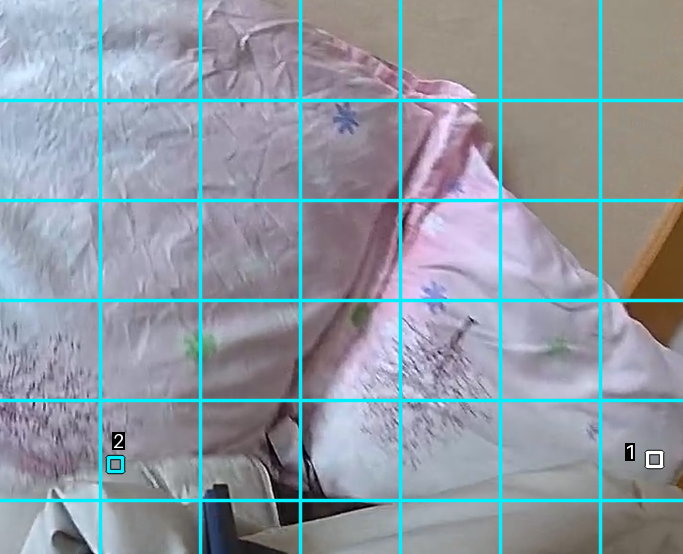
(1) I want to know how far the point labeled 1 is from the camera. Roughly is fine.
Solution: 24 inches
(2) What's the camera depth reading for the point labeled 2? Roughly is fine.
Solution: 14 inches
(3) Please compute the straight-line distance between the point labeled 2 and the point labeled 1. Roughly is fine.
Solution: 24 inches
